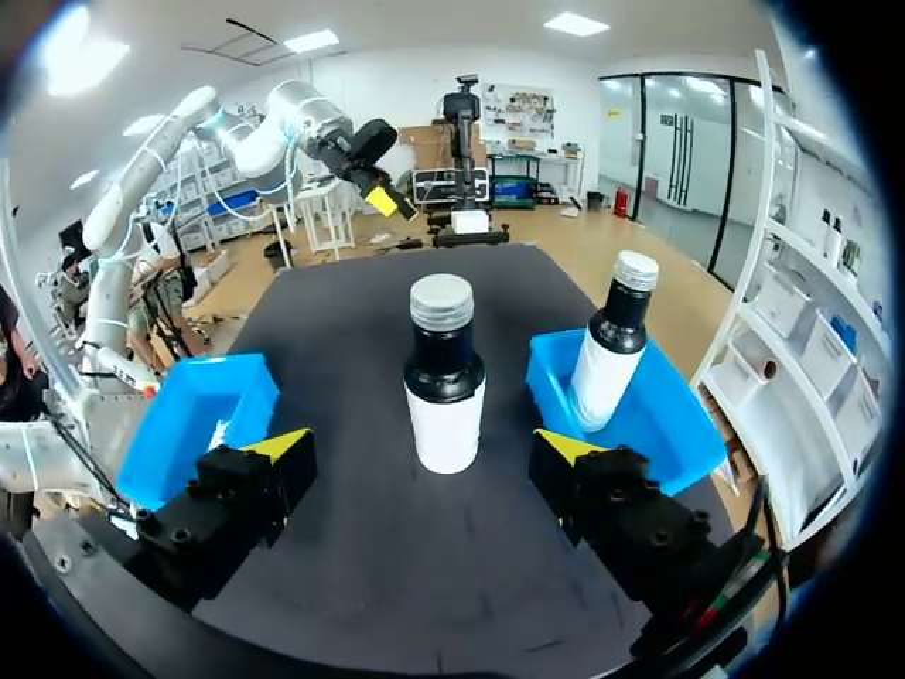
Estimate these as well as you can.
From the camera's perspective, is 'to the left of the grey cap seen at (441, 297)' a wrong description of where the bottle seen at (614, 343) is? yes
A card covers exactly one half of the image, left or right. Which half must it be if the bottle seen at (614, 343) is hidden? right
